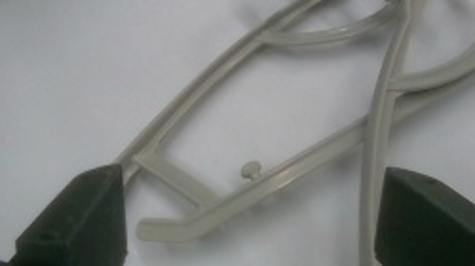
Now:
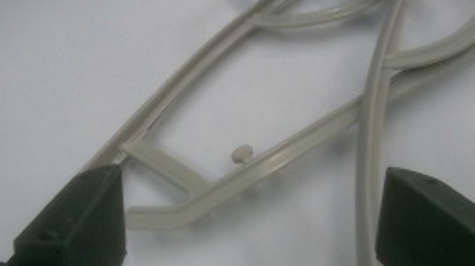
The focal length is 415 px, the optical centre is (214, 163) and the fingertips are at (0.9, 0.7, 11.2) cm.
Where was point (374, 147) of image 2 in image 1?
[378, 165]
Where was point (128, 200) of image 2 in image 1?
[138, 210]
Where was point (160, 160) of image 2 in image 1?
[171, 173]
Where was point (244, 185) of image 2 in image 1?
[252, 200]
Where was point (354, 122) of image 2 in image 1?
[359, 141]
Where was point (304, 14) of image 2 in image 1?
[312, 33]
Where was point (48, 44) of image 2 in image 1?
[61, 53]
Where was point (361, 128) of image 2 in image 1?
[366, 147]
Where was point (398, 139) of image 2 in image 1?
[401, 157]
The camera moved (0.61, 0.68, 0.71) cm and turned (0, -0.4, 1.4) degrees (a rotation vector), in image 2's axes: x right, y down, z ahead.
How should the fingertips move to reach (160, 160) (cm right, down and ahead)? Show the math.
Same point in image 1: (171, 173)
Lens distortion: small
Without the rotation = (171, 173) rotated by (0, 0.4, -1.4) degrees = (174, 174)
Disparity in x = 174 − 160 = 14 px
Pixels from centre = 174 − 214 = -40 px
Depth = (focal length × move right − pixels from centre × move ahead) / disparity = (415 × 0.61 − (-40) × 0.71) / 14 = (253.15 − (-28.4)) / 14 = 281.55 / 14 = 20.1 cm
Right of the camera = (x − centre x) × depth / focal length = (160 − 214) × 20.1 / 415 = -2.6 cm
Down from the camera = (y − centre y) × depth / focal length = (160 − 163) × 20.1 / 415 = -0.1 cm
Offset = (right, down, depth) − fingertips = (-2.6, -0.1, 20.1) − (0.9, 0.7, 11.2) = (-3.5, -0.8, 8.9) cm
Between the fingers? no
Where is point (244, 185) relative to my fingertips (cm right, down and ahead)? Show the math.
Same point in image 1: (252, 200)
Lens distortion: small
Without the rotation = (252, 200) rotated by (0, 0.4, -1.4) degrees = (256, 199)
Disparity in y = 199 − 185 = 14 px
Pixels from centre = 199 − 163 = 36 px
Depth = (focal length × move down − pixels from centre × move ahead) / disparity = (415 × 0.68 − 36 × 0.71) / 14 = (282.2 − 25.56) / 14 = 256.64 / 14 = 18.3 cm
Right of the camera = (x − centre x) × depth / focal length = (244 − 214) × 18.3 / 415 = 1.3 cm
Down from the camera = (y − centre y) × depth / focal length = (185 − 163) × 18.3 / 415 = 1.0 cm
Offset = (right, down, depth) − fingertips = (1.3, 1.0, 18.3) − (0.9, 0.7, 11.2) = (0.4, 0.3, 7.1) cm
Between the fingers? no
